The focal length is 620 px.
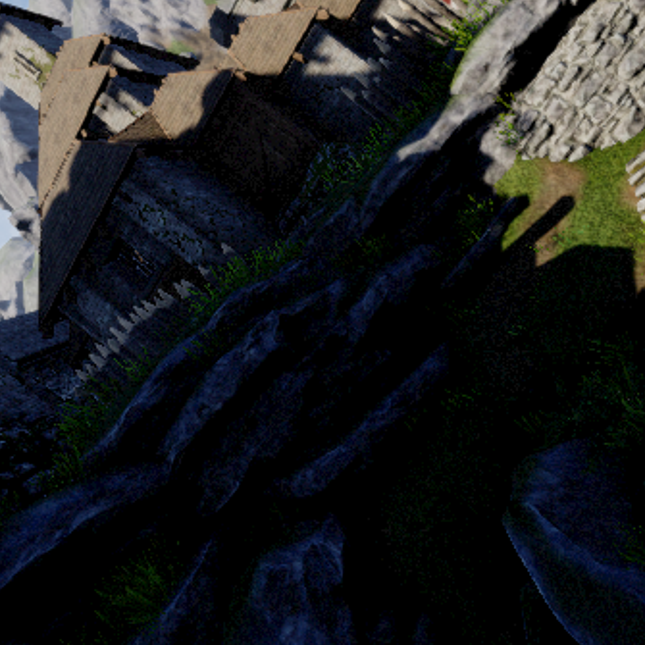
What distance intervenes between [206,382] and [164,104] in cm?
1607

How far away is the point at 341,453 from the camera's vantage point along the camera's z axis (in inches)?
411

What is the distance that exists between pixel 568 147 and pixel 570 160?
29 centimetres

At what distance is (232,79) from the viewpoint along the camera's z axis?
20361 mm

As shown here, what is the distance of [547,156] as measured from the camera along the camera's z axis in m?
12.7

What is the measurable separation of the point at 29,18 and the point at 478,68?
103 ft

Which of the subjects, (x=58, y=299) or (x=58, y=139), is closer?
(x=58, y=299)

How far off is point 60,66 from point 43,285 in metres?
14.8

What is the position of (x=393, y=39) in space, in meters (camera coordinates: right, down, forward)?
(1.93, -7.51, 15.83)

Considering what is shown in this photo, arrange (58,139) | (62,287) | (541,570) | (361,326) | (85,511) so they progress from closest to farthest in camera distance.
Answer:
1. (541,570)
2. (85,511)
3. (361,326)
4. (62,287)
5. (58,139)

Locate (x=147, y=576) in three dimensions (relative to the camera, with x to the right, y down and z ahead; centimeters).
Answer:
(-245, 366, 966)

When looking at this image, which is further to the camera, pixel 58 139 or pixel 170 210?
pixel 58 139

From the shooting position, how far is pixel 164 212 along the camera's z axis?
63.6 feet

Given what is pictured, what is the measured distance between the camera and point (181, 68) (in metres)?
33.8

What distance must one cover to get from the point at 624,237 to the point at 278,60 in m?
16.3

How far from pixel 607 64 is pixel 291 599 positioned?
11.5 metres

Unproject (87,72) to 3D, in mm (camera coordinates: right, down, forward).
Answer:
(-9420, -10376, 26634)

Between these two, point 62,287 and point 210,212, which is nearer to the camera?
point 210,212

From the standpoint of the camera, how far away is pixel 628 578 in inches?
239

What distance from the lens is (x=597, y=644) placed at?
5.90 metres

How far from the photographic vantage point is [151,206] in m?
19.5

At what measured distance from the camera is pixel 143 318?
15.3 metres

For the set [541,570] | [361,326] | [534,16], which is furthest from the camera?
[534,16]
